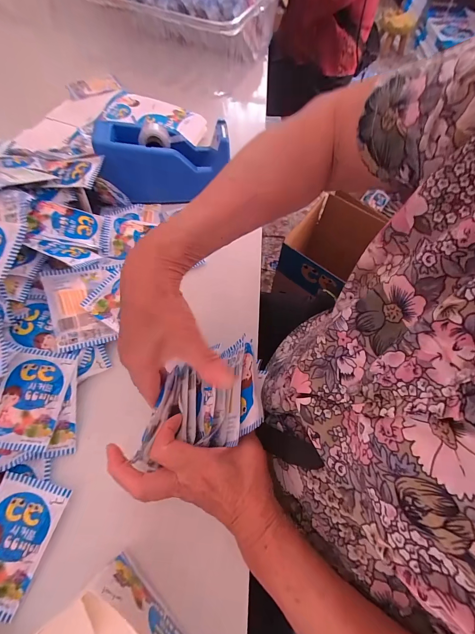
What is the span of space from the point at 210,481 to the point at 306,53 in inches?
48.87

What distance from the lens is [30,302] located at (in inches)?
13.03

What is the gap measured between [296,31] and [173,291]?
1095 mm

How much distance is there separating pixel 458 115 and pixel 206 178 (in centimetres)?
34.0

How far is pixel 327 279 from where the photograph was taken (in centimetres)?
64.4

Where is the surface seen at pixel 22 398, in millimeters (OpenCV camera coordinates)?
(-225, 87, 290)

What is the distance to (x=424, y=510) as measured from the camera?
0.144m

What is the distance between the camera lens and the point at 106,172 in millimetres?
414

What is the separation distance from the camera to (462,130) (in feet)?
0.570

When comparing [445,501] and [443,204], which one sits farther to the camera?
[443,204]

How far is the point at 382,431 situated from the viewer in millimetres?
183

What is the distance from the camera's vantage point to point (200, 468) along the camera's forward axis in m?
0.237

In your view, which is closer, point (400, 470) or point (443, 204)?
point (400, 470)

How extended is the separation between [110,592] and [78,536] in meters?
0.071

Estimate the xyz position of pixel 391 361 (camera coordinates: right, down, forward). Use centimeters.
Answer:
(10.8, 3.2, 19.2)

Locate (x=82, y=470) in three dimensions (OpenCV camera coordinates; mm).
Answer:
(-163, 162, 287)

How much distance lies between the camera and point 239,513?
0.765ft

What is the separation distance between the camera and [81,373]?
0.327m

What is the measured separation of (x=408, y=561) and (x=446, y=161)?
0.241 meters

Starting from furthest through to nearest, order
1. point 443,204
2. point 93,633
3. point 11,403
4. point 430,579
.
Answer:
point 11,403
point 93,633
point 443,204
point 430,579

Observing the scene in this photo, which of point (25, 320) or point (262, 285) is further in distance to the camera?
point (262, 285)

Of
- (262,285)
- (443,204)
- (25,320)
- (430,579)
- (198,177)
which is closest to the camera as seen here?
(430,579)

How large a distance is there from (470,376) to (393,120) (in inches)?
7.12
